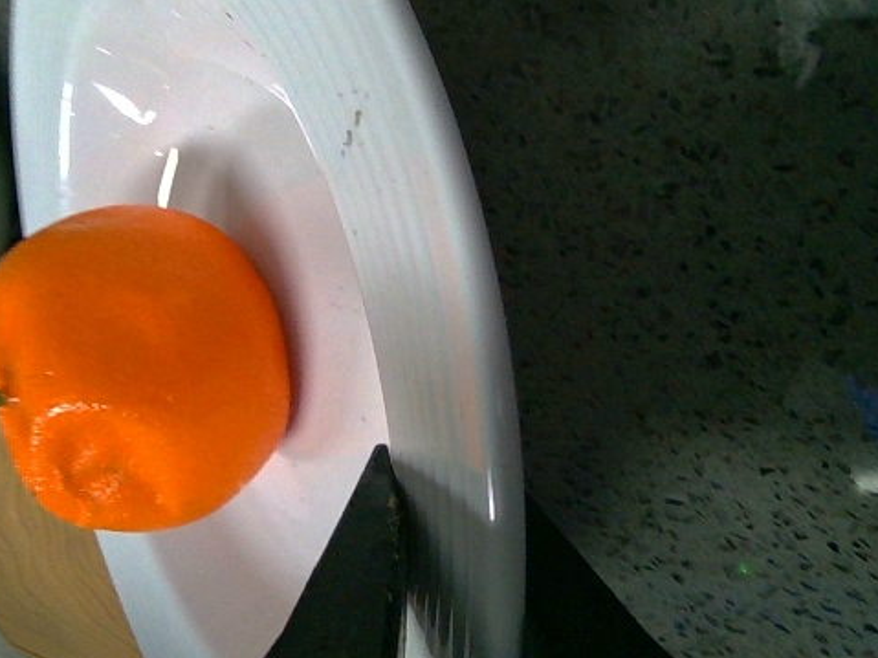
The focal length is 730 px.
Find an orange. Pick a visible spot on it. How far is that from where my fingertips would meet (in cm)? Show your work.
Where the fingertips would meet: pixel (415, 464), depth ≈ 10.0 cm
Orange: pixel (134, 338), depth ≈ 13.6 cm
Ahead = object depth - fingertip depth = 13.6 - 10.0 = 3.6 cm
Right of the fingertips ≈ -4.9 cm
Down from the fingertips ≈ -1.5 cm
Straight-line distance = sqrt(ahead^2 + right^2 + down^2) = sqrt(3.6^2 + (-4.9)^2 + (-1.5)^2) = 6.3 cm
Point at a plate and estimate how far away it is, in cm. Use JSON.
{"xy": [310, 127], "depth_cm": 9.0}
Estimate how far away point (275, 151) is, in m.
0.152
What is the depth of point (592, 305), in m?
0.128
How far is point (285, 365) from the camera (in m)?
0.160
